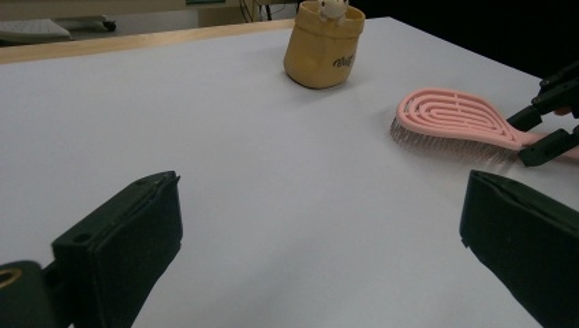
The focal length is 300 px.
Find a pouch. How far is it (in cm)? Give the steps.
Position in the image: (324, 52)
Opposite edges: (290, 34), (355, 51)
Size in the image = √((355 − 290)² + (51 − 34)²) = 67 px
Real size ≈ 7.4 cm
Distance from the camera = focal length × real size / size in the image = 300 × 7.4 / 67 = 33.1 cm
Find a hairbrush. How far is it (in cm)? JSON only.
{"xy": [456, 123], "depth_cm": 27.5}
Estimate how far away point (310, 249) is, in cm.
18.3
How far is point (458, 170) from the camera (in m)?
0.27
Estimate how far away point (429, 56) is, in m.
0.50
